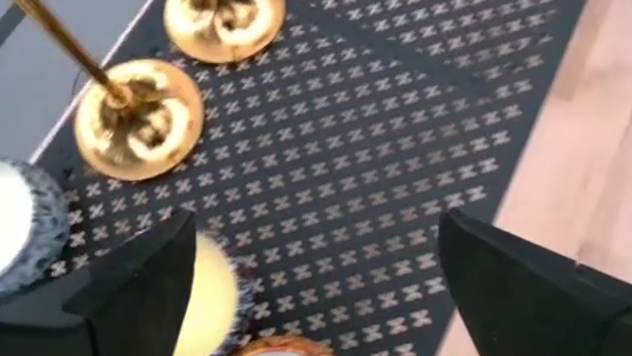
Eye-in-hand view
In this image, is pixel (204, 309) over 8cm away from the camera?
yes

